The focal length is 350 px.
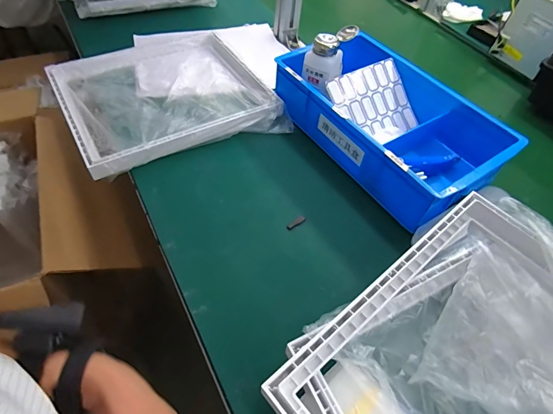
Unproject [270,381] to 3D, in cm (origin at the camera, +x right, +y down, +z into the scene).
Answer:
(-0.5, 14.0, 28.1)

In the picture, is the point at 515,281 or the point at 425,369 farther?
the point at 515,281

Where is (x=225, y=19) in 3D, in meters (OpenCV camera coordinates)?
(-0.131, -0.479, 0.896)

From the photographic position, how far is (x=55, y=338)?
1.097 feet

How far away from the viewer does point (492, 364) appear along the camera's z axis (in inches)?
11.83

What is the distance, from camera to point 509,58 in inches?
29.43

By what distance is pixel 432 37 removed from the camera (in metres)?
0.924

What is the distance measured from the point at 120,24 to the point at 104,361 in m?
0.786

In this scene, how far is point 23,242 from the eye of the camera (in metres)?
0.727

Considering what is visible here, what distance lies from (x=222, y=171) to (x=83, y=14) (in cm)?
57.2

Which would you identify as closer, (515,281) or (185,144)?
(515,281)

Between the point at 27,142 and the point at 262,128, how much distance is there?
546mm

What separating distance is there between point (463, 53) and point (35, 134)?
98.6cm

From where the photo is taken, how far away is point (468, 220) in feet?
1.354

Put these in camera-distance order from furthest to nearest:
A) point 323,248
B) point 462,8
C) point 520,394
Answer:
point 462,8 → point 323,248 → point 520,394

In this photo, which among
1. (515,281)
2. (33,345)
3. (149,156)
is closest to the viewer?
(33,345)

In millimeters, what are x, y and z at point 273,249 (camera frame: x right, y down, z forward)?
(-4, 55, 459)

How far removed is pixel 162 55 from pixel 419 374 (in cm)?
67.8

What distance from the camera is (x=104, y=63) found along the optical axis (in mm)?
652

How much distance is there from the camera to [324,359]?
0.312 meters

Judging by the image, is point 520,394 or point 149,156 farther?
point 149,156

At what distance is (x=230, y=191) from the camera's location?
508 millimetres

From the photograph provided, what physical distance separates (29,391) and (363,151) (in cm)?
44.0
